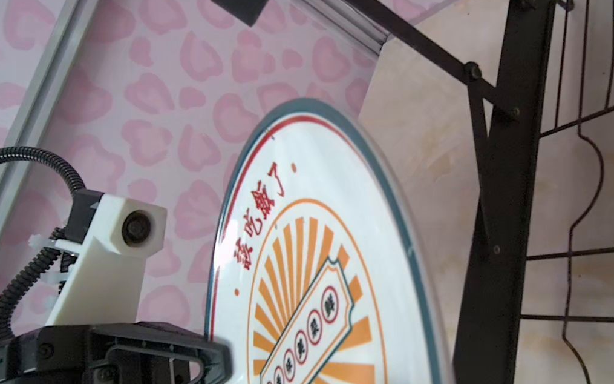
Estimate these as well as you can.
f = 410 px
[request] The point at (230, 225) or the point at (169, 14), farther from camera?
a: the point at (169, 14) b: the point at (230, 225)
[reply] a
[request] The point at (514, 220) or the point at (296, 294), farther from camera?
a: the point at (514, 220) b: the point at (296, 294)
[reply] a
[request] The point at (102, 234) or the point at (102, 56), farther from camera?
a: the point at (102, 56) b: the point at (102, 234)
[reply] a
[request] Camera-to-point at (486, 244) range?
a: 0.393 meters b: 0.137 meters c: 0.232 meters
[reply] c
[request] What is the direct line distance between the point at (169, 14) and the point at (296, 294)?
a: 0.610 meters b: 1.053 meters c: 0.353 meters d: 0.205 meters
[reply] a
